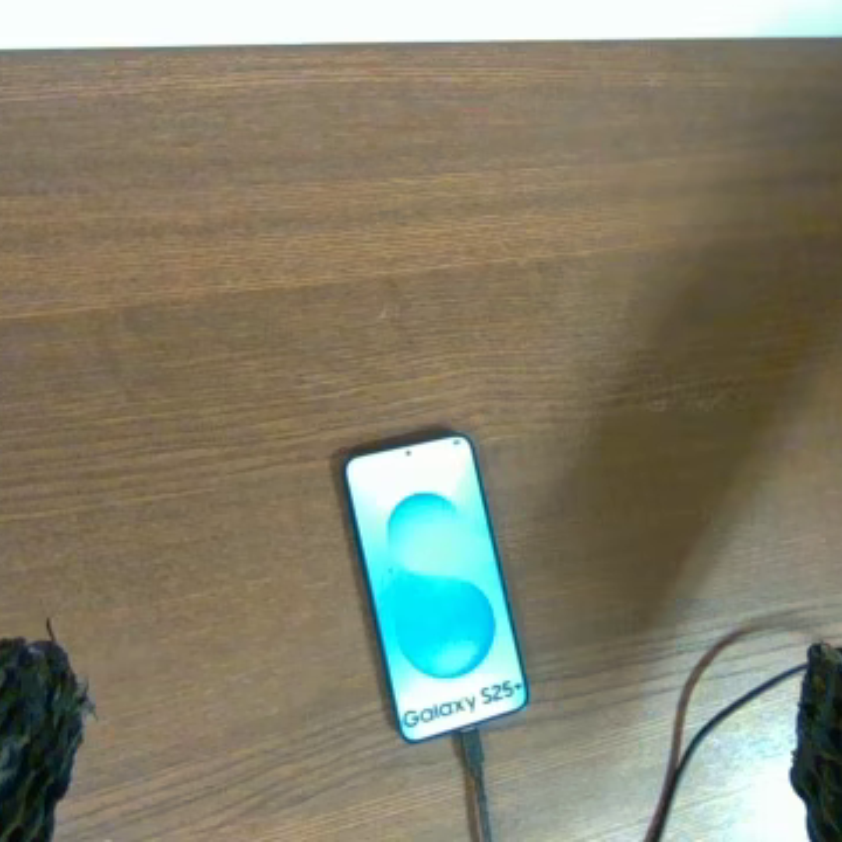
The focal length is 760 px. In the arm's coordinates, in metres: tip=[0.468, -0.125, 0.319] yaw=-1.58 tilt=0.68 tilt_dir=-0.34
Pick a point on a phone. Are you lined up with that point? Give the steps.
Phone: at (443, 618)
Spot straight below the gripper: (291, 591)
Error right in the image ≈ 0.081 m
Error up in the image ≈ -0.013 m
Image right, in the arm's axes = (cos(yaw), sin(yaw)) = (cos(-1.58), sin(-1.58)) = (-0.009, -1.000)
Image up, in the arm's axes = (-sin(yaw), cos(yaw)) = (1.000, -0.009)
Move = error right × image right + error up × image up = 0.081 × (-0.009, -1.000) + (-0.013) × (1.000, -0.009) = (-0.014, -0.081) m
Target = tip + move = (0.468, -0.125) + (-0.014, -0.081) = (0.454, -0.206) m
Distance to move = √((-0.014)² + (-0.081)²) = 0.082 m
Lined up (within 0.02 m)? 0.082 ≥ 0.02, so no
